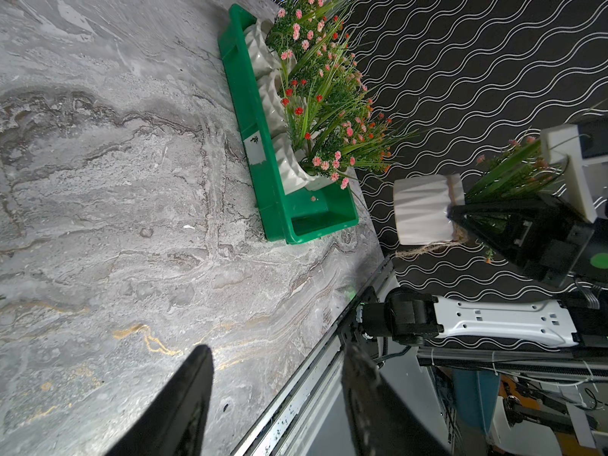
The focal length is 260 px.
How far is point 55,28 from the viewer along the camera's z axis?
0.225 metres

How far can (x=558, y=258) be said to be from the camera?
0.894 feet

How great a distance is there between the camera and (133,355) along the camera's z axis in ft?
0.750

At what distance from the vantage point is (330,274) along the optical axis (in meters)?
0.541

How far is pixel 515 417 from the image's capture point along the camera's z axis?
1.375 meters

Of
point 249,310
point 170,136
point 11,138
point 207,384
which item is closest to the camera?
point 207,384

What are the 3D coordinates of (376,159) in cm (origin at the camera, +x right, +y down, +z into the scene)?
(10.6, -9.7, 39.2)

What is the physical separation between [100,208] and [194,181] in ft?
0.374

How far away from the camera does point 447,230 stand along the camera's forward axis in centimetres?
34.2

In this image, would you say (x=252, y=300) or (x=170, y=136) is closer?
(x=170, y=136)

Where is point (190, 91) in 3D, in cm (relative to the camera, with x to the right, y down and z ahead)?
(-16.5, -18.6, 34.7)

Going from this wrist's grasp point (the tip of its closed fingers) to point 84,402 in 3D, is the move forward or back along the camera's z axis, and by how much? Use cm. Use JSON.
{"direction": "forward", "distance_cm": 9.9}

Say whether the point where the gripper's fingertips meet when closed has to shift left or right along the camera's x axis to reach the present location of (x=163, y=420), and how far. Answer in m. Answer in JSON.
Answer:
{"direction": "left", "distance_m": 0.021}

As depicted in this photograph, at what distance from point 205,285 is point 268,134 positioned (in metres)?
0.217

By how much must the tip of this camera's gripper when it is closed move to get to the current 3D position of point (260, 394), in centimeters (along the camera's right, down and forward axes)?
(-4.9, 15.5, 23.9)

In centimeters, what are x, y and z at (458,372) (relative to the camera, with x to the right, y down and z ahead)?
(48.7, 43.0, 89.0)

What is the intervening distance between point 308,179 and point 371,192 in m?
0.473

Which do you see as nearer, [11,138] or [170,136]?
[11,138]

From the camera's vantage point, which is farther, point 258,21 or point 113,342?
point 258,21

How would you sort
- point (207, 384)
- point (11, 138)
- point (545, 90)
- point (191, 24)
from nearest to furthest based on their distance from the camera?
1. point (207, 384)
2. point (11, 138)
3. point (191, 24)
4. point (545, 90)

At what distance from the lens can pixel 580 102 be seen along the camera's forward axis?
0.554m

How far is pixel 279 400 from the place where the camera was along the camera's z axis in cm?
35.9

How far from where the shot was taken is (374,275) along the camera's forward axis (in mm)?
714

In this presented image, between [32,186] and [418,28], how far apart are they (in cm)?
83.9

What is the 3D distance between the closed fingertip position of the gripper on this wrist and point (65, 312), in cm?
21.3

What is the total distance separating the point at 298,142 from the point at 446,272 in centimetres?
61.8

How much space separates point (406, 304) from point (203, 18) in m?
0.593
